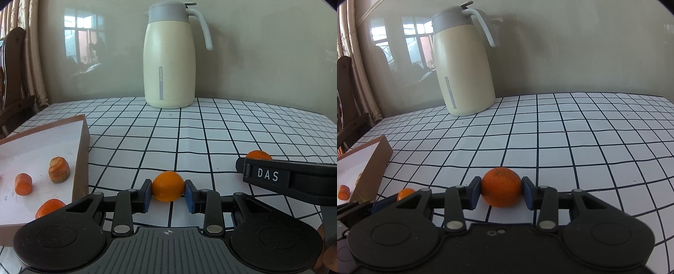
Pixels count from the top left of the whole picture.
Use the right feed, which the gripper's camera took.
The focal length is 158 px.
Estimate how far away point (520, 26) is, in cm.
33.4
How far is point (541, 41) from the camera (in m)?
0.348
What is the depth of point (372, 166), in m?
0.201
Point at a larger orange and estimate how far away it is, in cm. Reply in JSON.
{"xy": [501, 186], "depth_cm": 12.1}
